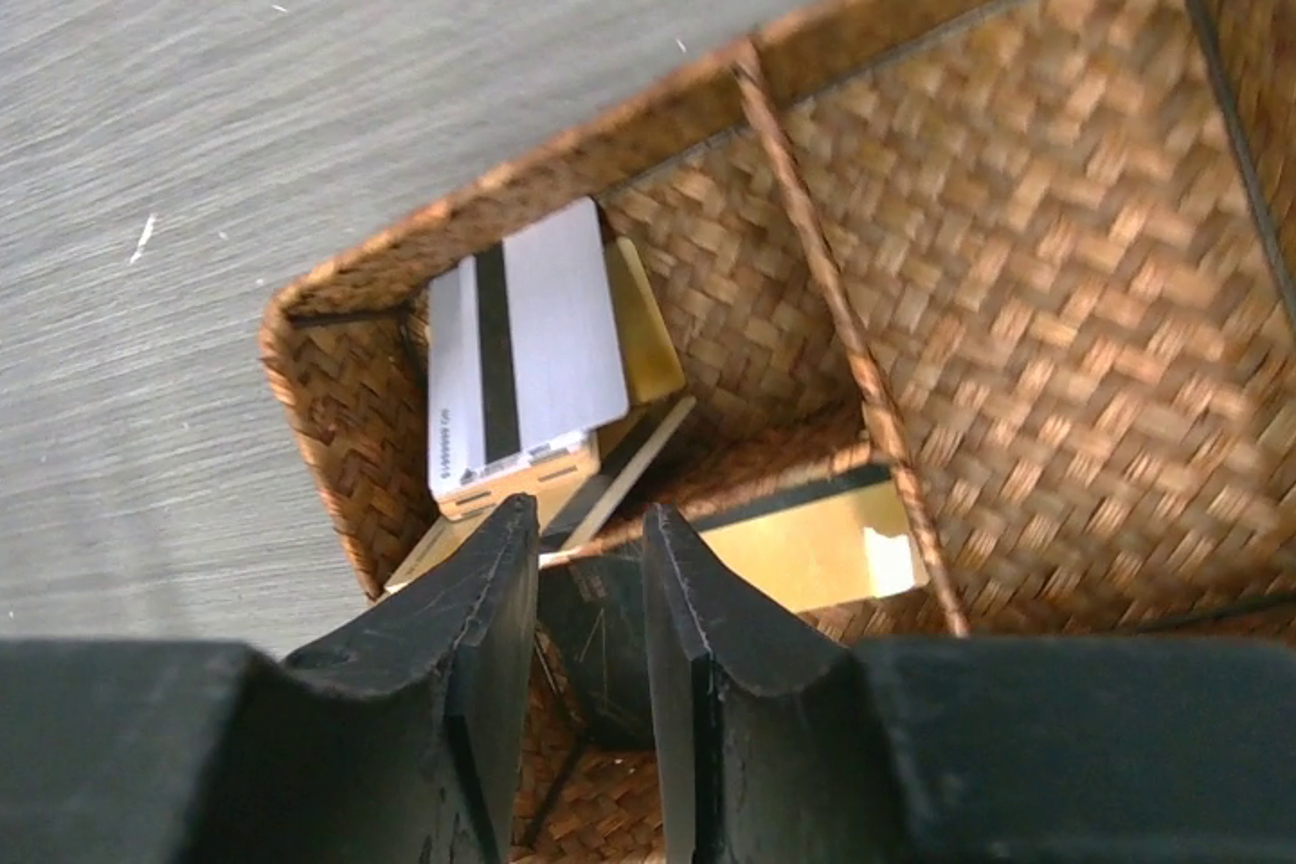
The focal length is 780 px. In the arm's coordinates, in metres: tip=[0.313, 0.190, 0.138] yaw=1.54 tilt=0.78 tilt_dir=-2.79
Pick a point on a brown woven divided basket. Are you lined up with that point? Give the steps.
Brown woven divided basket: at (989, 215)
Going straight down, the gripper lands at: (720, 426)
Offset right in the picture ≈ 0.078 m
Offset up in the picture ≈ 0.067 m
Picture right, in the arm's axes = (cos(yaw), sin(yaw)) = (cos(1.54), sin(1.54)) = (0.031, 1.000)
Picture up, in the arm's axes = (-sin(yaw), cos(yaw)) = (-1.000, 0.031)
Move = offset right · picture right + offset up · picture up = 0.078 · (0.031, 1.000) + 0.067 · (-1.000, 0.031) = (-0.065, 0.080) m
New position = tip + move = (0.313, 0.190) + (-0.065, 0.080) = (0.248, 0.270) m
Length of the move = √((-0.065)² + 0.080²) = 0.103 m
Lined up (within 0.02 m)? 0.103 ≥ 0.02, so no
